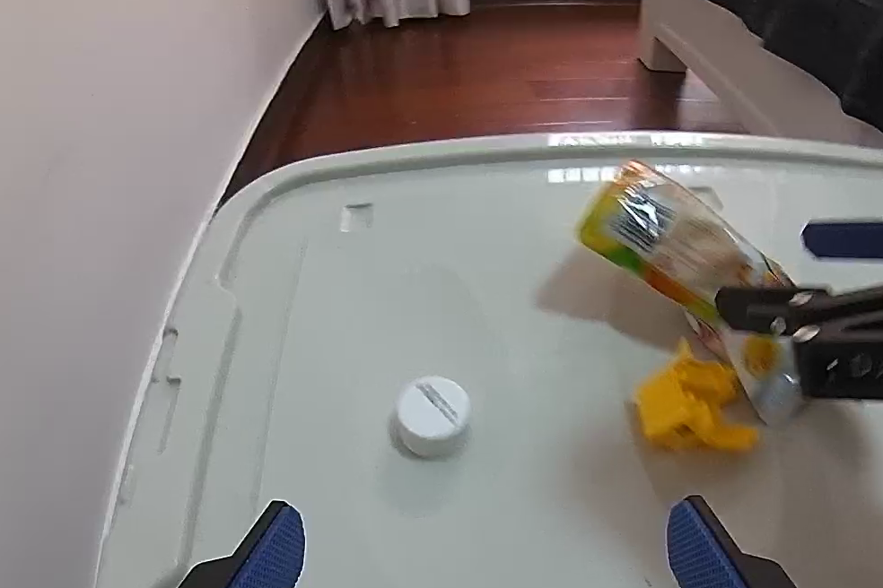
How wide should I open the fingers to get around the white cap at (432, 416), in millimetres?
32
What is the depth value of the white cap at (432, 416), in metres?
0.225
